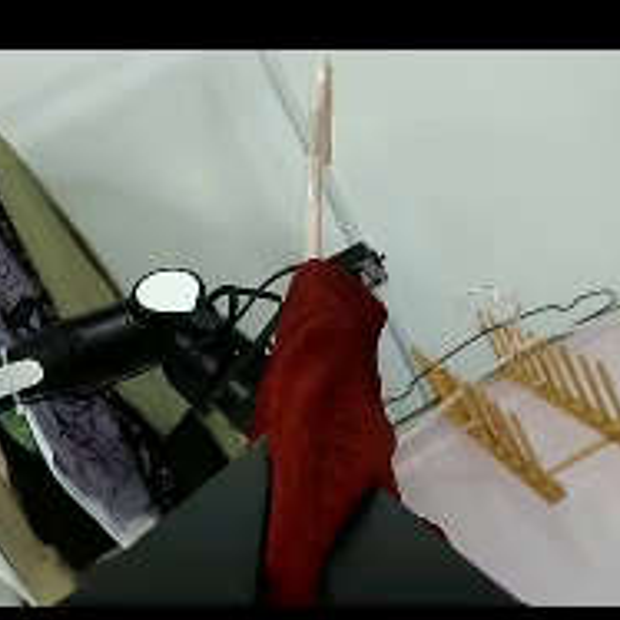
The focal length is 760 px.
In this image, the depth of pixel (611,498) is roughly 76cm.
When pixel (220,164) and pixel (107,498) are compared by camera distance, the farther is pixel (220,164).
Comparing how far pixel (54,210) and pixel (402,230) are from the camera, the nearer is pixel (54,210).
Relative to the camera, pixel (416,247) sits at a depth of 127cm.
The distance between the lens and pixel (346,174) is 125cm.
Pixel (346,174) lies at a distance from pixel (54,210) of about 46cm.
